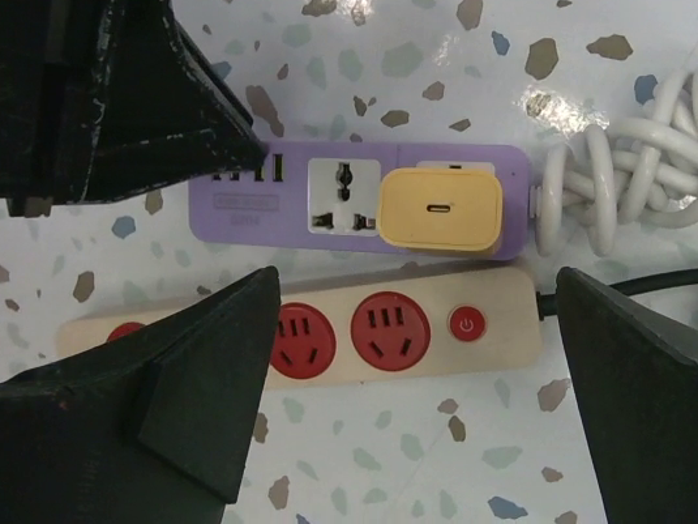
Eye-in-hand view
Would the beige power strip at pixel x=479, y=322 be on the left or right hand side of a person facing the camera head-on? Answer: left
Rotate this image 180 degrees: would the yellow plug then appear higher than the beige power strip at pixel x=479, y=322? Answer: no
Which edge of the photo, right or left, is the beige power strip at pixel x=479, y=322 farther from? Answer: left
In 'from the camera, the yellow plug is on the ___ of the purple power strip at pixel x=247, y=209', which option is correct, left or right? Answer: right
